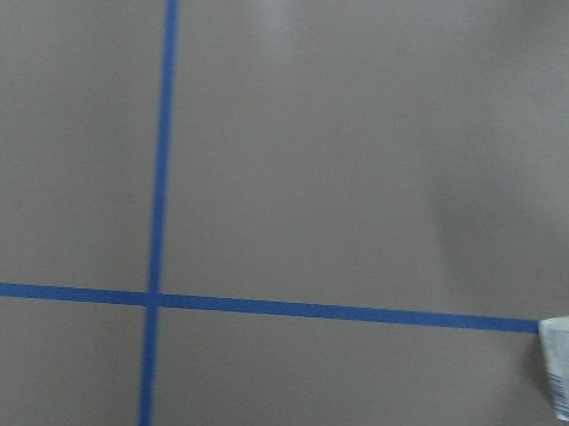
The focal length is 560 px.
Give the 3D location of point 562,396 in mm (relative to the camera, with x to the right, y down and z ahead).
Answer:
(208, 137, 428)

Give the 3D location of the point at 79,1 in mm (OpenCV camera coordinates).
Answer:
(-167, -173, 452)

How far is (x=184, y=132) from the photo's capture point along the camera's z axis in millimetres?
443

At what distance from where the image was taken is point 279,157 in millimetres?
446

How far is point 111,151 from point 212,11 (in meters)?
0.142

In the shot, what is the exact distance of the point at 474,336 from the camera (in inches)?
17.15

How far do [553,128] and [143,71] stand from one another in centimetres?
33.7

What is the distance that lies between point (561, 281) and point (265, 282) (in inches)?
9.12

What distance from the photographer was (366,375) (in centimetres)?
42.6

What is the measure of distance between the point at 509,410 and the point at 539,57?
0.938ft

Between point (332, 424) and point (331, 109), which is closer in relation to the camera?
point (332, 424)

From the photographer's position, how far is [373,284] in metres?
0.436

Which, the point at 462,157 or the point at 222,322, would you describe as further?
the point at 462,157

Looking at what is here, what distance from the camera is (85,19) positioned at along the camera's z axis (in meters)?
0.450

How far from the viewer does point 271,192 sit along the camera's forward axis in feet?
1.447

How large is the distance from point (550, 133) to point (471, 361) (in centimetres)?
19.5

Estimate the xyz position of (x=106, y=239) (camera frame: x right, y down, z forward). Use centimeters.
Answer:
(-13.6, 2.0, 42.7)

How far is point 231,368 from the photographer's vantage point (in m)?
0.420

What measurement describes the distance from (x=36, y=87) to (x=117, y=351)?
21.7 centimetres

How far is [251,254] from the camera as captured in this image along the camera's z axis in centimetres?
43.3
